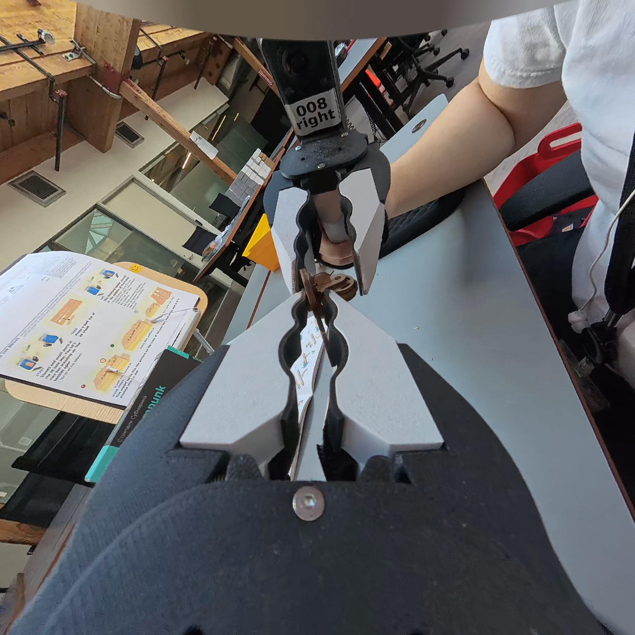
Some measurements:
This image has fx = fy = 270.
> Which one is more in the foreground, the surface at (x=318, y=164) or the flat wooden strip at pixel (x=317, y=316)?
flat wooden strip at pixel (x=317, y=316)
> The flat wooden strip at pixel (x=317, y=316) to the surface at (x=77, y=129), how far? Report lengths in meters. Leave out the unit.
6.533
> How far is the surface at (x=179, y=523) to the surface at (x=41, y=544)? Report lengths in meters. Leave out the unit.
2.474
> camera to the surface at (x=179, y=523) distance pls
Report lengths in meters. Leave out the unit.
0.048
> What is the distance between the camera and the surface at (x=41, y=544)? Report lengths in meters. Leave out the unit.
1.517
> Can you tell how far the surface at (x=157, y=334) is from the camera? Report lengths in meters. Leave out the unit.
0.585
